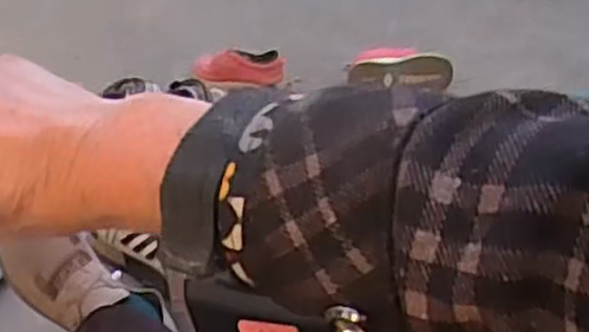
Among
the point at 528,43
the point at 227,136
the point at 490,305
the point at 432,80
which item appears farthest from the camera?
the point at 528,43

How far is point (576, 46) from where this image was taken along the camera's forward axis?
153.3cm

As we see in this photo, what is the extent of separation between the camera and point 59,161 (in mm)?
279

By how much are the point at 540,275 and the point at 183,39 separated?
1423 mm

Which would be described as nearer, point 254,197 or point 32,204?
point 254,197

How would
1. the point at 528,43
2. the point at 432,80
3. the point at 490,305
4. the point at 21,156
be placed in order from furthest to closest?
the point at 528,43
the point at 432,80
the point at 21,156
the point at 490,305

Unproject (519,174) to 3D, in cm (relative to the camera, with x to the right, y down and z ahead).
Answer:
(5.1, 0.2, 19.1)

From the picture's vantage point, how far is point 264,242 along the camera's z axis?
0.225 m

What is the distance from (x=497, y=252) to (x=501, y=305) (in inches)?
0.50

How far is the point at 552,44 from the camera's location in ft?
5.013

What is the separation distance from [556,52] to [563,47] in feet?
0.081

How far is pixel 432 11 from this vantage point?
63.20 inches

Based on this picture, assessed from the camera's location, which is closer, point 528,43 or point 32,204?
point 32,204

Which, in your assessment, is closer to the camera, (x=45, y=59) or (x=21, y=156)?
(x=21, y=156)

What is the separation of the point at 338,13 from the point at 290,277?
4.813 feet

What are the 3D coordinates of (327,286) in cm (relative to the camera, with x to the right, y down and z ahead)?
(0.9, 3.2, 21.8)

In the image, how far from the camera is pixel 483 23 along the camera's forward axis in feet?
5.105

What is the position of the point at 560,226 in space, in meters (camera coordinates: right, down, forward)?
(0.056, 0.013, 0.181)

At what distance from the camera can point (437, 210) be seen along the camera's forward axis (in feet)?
0.649

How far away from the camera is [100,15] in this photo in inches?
63.30

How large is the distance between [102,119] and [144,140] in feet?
0.077

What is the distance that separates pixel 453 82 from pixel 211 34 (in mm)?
488

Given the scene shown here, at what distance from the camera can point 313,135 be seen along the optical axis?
227 mm
